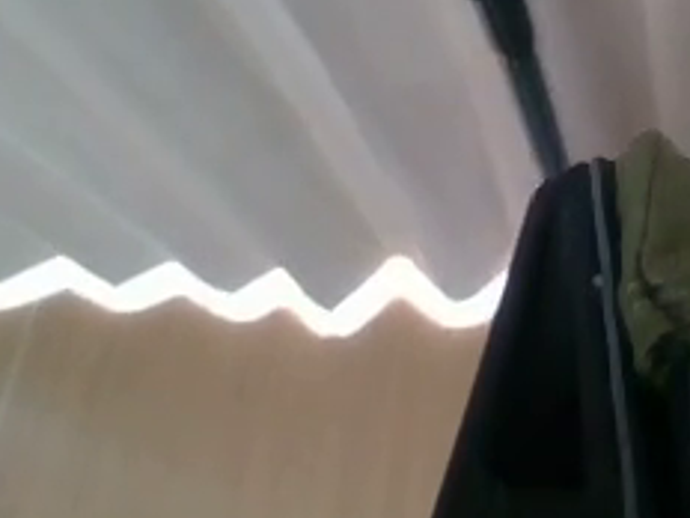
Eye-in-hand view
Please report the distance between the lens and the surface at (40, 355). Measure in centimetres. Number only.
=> 151.3
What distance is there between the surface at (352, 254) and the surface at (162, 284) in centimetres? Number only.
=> 34.3
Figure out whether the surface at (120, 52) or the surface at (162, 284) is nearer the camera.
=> surface at (120, 52)
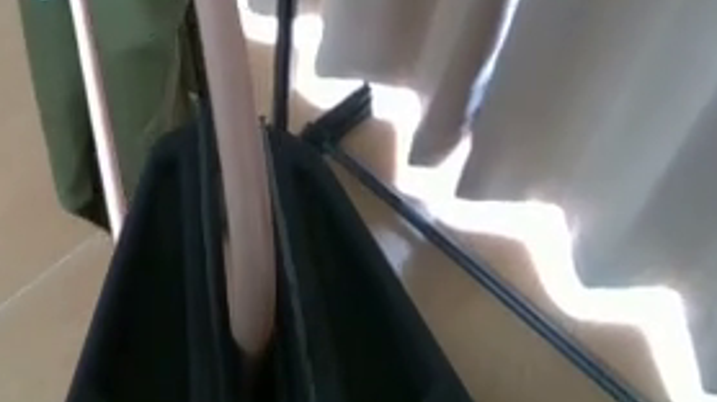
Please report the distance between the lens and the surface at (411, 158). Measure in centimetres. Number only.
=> 121.2
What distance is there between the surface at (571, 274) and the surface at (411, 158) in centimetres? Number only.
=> 25.4
